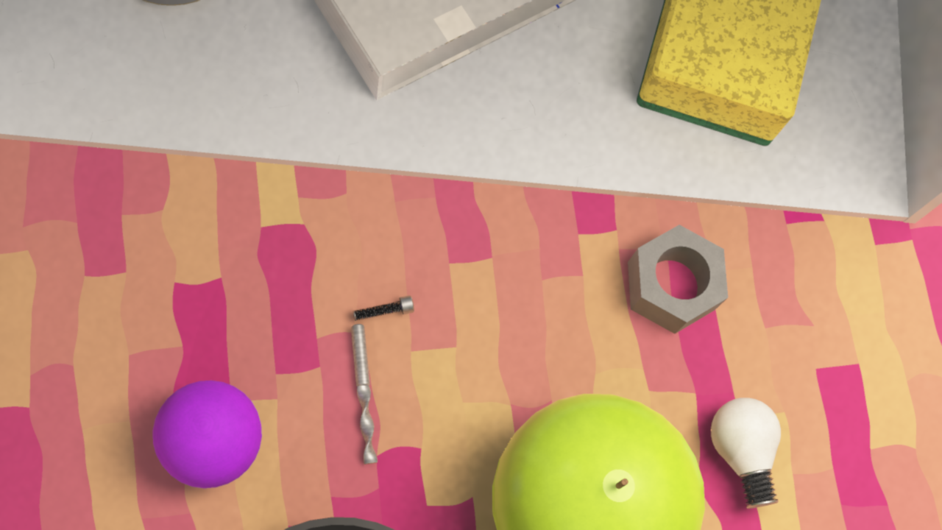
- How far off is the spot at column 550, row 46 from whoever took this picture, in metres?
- 0.609 m
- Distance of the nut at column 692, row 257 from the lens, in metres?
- 0.578 m
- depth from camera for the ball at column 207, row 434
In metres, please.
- 0.501 m
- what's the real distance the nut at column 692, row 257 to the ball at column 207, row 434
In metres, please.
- 0.224 m
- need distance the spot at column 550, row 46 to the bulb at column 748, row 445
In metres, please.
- 0.205 m
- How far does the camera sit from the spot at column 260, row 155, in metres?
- 0.577 m
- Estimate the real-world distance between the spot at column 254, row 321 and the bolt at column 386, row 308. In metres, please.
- 0.057 m
